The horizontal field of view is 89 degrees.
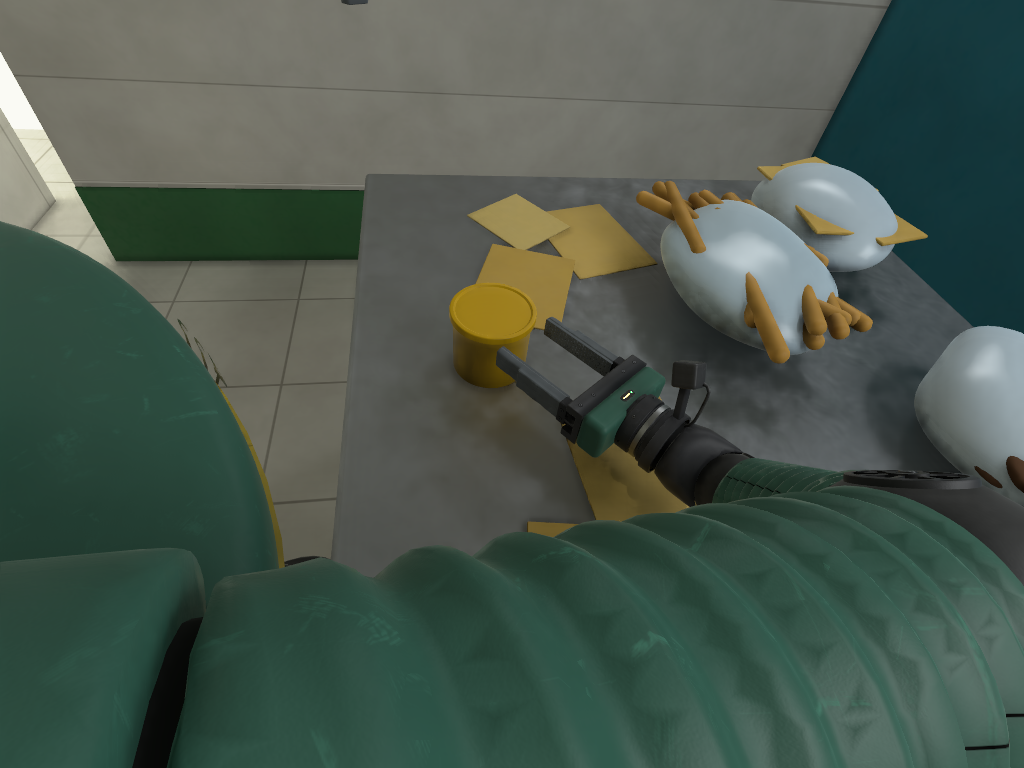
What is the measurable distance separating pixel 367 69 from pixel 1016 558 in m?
1.79

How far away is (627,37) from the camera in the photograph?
5.153ft

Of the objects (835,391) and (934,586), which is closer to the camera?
(934,586)

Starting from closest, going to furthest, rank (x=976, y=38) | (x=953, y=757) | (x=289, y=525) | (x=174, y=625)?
1. (x=174, y=625)
2. (x=953, y=757)
3. (x=289, y=525)
4. (x=976, y=38)

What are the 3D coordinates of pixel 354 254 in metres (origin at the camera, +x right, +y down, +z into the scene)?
(-0.598, -0.491, 1.983)

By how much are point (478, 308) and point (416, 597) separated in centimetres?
55.6

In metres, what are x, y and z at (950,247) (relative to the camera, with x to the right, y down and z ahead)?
(1.219, -0.380, 1.453)

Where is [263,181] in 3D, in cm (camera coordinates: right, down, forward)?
(-82.6, -67.3, 173.7)

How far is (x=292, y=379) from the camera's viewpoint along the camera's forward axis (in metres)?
1.57

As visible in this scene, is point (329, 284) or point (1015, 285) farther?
point (329, 284)

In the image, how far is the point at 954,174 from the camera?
1433 millimetres

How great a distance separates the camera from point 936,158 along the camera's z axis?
148.1 centimetres

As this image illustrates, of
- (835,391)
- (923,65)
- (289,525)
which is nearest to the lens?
(835,391)

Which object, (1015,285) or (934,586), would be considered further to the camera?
(1015,285)

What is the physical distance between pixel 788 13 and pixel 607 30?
56.1 cm

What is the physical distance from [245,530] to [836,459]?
2.142 ft

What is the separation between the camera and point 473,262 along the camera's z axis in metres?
0.83

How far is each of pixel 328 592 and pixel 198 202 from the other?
6.797 ft

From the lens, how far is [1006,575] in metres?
0.14

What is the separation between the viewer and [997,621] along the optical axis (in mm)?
120

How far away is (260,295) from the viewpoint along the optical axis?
5.954ft

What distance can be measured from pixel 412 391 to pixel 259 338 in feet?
4.11

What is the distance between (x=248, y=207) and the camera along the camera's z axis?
179.0 cm
